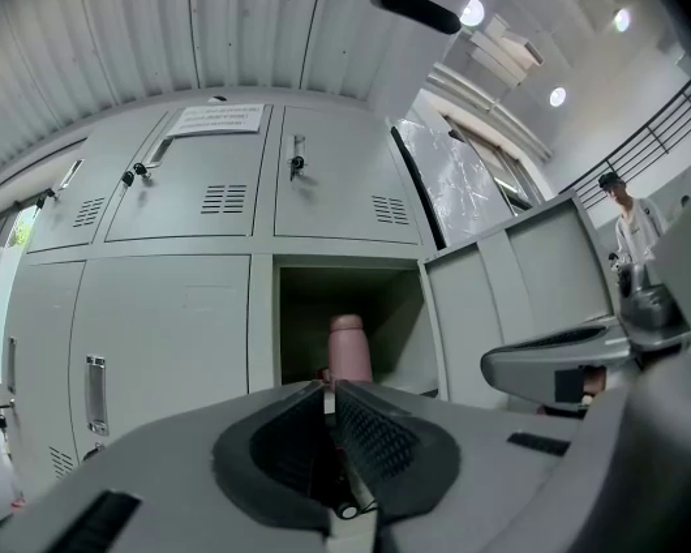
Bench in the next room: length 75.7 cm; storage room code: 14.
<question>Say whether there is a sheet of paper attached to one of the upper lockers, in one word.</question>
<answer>Yes</answer>
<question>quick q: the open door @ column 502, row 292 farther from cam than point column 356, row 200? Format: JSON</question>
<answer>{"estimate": false}</answer>
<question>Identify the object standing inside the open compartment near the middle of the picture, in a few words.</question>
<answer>A pink bottle</answer>
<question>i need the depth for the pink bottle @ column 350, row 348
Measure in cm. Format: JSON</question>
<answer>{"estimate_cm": 32.8}</answer>
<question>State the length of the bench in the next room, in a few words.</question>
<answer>75.7 cm</answer>
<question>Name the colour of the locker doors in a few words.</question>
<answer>Light grey</answer>
